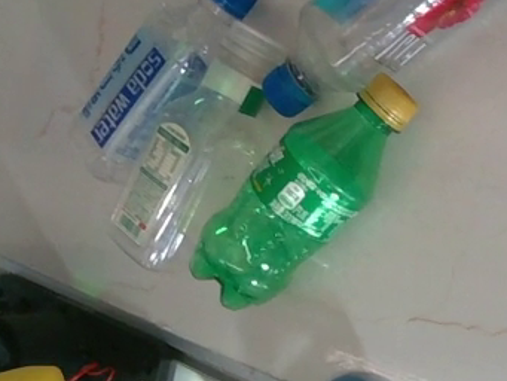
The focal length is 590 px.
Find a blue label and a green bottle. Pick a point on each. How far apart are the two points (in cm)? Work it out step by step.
Blue label: at (153, 87), depth ≈ 37.0 cm
Green bottle: at (295, 198), depth ≈ 30.9 cm
Offset in the image plane ≈ 11.6 cm
Depth offset = 37.0 - 30.9 = 6.1 cm
Distance = √(offset in the image plane² + depth offset²) = √(11.6² + 6.1²) = 13.1 cm
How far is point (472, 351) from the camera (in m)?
0.320
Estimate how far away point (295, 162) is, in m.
0.308
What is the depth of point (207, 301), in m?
0.407
